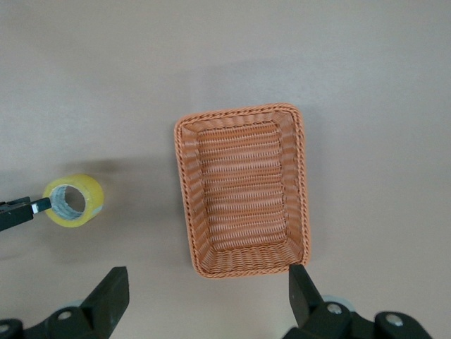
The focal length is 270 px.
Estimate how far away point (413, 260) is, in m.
0.610
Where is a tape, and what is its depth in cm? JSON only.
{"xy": [61, 213], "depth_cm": 58.9}
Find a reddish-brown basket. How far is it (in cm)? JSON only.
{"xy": [242, 159], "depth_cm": 58.4}
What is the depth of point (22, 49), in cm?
56.7
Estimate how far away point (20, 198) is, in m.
0.605
